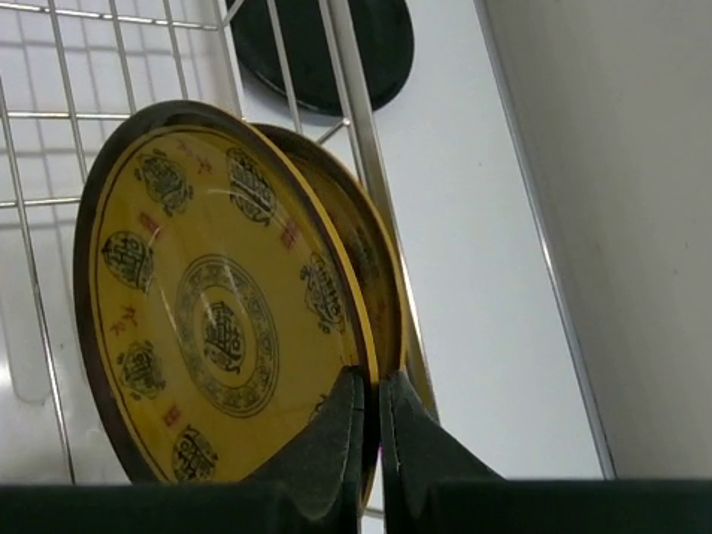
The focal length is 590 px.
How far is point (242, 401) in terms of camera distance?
0.608 ft

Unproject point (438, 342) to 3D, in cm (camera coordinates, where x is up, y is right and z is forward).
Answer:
(-5.2, 5.6, 39.9)

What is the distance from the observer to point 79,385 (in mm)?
277

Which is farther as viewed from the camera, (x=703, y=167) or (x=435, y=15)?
(x=435, y=15)

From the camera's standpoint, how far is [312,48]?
0.385m

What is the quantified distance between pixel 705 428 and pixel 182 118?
18.49 inches

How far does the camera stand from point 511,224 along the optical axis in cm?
46.5

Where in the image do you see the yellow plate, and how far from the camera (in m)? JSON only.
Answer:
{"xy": [202, 312], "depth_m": 0.195}

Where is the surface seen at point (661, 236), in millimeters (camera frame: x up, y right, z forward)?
(25, 247, 462)

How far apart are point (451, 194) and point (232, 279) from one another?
0.280 m

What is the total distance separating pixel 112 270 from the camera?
0.692 feet

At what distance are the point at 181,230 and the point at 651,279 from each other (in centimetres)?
41.1

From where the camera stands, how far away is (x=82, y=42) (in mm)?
314

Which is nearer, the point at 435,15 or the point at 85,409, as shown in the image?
the point at 85,409

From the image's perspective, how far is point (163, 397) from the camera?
0.204 meters

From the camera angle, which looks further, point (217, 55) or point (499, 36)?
point (499, 36)

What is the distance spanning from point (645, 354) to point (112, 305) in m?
0.439

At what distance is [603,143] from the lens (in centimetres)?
49.0
